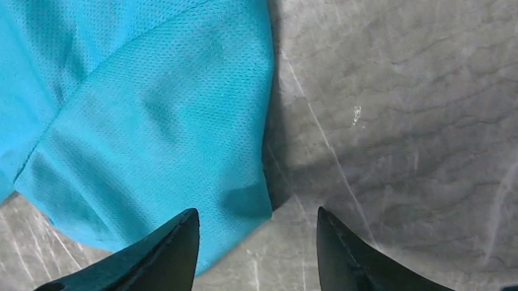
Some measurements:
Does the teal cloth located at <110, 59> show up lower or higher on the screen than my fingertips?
Higher.

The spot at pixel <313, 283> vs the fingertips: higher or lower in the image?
Lower.

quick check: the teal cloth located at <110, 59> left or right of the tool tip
Left.

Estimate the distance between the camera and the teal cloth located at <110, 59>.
Approximately 0.150 metres.

